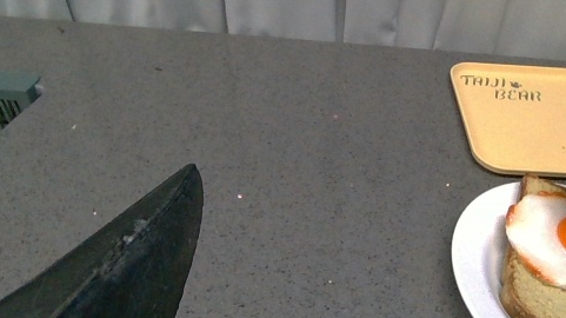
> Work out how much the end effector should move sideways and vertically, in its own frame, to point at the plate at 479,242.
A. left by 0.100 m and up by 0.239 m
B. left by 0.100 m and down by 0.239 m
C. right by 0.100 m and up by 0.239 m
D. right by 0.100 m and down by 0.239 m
D. right by 0.100 m and down by 0.239 m
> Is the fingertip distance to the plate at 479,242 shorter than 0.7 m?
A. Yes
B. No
A. Yes
